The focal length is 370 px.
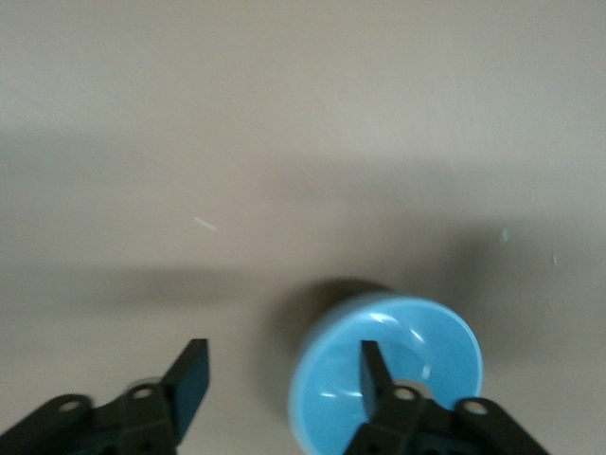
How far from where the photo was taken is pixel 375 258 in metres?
0.270

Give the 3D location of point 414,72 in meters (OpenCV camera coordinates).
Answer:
(0.072, -0.106, 0.244)

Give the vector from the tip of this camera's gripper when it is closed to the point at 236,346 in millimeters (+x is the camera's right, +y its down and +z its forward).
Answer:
(-40, 21, 101)

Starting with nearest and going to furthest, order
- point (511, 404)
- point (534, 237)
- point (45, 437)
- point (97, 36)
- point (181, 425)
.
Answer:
point (45, 437) → point (181, 425) → point (97, 36) → point (534, 237) → point (511, 404)

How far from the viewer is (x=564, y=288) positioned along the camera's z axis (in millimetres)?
312

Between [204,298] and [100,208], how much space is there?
0.286 feet

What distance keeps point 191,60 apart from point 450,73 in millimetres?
170

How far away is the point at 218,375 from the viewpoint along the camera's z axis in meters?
0.268

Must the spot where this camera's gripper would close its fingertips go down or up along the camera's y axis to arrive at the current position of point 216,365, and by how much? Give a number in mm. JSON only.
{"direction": "down", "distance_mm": 35}

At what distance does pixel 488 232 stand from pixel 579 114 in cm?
11.1

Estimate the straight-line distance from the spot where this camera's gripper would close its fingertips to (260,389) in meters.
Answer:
0.129

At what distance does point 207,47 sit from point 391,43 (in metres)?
0.117

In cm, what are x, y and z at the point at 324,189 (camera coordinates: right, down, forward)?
(1.2, -2.9, 25.1)

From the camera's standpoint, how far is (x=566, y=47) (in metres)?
0.261

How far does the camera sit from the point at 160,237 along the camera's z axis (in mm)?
237

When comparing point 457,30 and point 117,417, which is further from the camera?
point 457,30

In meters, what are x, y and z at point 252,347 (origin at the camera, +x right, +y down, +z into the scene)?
(-0.039, 0.085, 0.268)

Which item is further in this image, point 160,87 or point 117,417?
point 160,87

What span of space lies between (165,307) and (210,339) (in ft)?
0.129

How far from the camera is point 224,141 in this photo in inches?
9.11

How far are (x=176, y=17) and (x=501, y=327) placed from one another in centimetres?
33.0

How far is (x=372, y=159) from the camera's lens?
253 mm

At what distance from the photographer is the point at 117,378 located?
9.99 inches

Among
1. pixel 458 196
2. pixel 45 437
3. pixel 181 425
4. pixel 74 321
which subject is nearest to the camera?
pixel 45 437

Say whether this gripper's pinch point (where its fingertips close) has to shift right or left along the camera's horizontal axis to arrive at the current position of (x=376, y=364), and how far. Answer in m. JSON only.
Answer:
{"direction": "right", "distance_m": 0.036}

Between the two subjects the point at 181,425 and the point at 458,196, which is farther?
the point at 458,196

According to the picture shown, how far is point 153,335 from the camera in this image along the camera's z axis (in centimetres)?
25.2
